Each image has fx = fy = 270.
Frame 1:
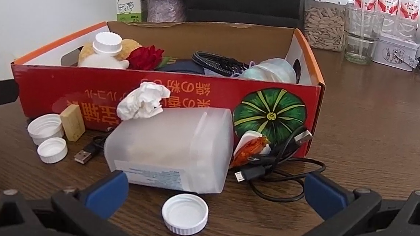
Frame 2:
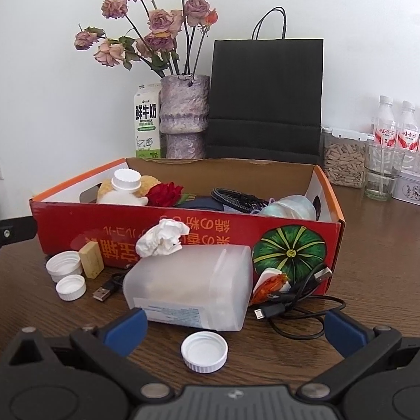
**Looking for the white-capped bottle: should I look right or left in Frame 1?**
right

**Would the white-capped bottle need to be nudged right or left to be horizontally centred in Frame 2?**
left

